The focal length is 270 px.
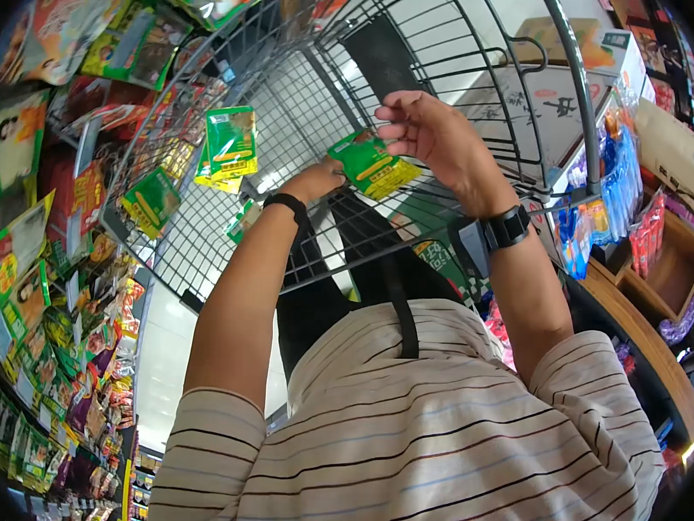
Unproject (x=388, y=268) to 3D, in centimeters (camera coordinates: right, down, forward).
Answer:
(6.8, 1.4, 44.0)

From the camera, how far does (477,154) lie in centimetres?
23.4

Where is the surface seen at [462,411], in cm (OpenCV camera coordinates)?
(8.2, 10.7, 15.5)

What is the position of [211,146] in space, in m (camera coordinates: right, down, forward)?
(-0.321, -0.271, 0.536)

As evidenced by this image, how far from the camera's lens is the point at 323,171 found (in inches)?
17.86

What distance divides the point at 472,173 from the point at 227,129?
554mm

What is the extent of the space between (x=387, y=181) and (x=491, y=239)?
0.370 metres

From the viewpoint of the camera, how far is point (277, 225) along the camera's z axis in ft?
1.097

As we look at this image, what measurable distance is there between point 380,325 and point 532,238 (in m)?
0.220

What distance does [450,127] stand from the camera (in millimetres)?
234

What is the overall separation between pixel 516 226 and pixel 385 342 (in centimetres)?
20.8

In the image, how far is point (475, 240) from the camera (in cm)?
25.3

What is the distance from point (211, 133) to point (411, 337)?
59.7 cm

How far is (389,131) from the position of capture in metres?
0.272

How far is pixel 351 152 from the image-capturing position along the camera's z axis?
0.632 meters

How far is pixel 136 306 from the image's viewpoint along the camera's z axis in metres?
1.063

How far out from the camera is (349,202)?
61.7 centimetres
